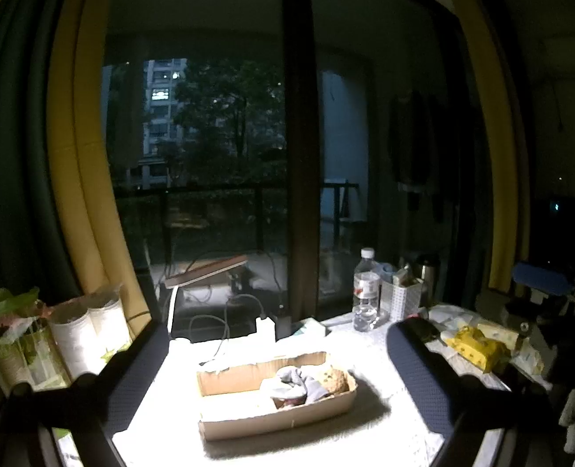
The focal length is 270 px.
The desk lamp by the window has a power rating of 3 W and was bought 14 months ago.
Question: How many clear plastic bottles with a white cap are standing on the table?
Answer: One bottle.

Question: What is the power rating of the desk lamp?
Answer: 3 W

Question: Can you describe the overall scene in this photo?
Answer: A white table stands in front of large dark windows framed by yellow and dark curtains, with a building and trees visible outside. On it are an open box with crumpled items inside, a desk lamp, a clear bottle and assorted packages. Dark gripper fingers reach in from the lower left and right.

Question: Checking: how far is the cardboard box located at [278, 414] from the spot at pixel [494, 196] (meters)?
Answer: 0.989 meters

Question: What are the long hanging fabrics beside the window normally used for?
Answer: They are normally drawn across a window to block light and give privacy.

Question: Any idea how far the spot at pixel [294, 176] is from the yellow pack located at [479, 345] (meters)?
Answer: 0.637 meters

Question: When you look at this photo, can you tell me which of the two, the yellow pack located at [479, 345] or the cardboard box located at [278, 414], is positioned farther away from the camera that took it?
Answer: The yellow pack

